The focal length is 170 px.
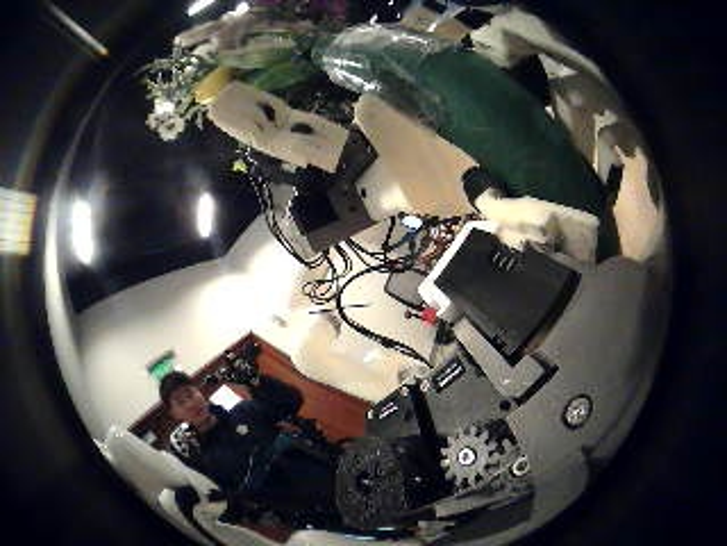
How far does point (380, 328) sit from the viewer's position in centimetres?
217.2

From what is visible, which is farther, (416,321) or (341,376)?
(416,321)

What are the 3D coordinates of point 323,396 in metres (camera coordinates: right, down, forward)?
(-0.340, 1.263, 1.438)

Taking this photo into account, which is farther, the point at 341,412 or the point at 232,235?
the point at 232,235

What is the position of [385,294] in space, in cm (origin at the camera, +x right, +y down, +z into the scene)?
(38.8, 36.7, 244.5)

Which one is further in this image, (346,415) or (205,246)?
(205,246)

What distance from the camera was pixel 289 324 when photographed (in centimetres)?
196.3

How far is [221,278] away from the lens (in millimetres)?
2152

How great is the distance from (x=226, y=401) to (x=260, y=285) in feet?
5.153

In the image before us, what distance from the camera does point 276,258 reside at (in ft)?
8.219

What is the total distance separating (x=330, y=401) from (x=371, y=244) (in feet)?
6.607

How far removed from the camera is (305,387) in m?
1.460

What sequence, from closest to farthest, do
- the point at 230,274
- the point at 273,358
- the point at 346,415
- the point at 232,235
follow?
the point at 346,415 → the point at 273,358 → the point at 230,274 → the point at 232,235

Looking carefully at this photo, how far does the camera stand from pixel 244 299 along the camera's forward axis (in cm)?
204.8

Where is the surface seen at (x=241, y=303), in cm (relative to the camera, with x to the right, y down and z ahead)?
(-154.5, 45.9, 199.4)

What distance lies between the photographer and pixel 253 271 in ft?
7.620

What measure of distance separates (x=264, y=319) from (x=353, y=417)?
4.937 feet

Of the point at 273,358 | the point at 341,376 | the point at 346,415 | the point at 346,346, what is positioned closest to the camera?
the point at 341,376

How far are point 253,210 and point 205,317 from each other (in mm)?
2235

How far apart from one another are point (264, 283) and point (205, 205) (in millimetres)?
1396

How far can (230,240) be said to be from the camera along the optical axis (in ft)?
8.791

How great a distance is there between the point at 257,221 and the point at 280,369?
261.8 cm

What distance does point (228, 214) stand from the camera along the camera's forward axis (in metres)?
2.493
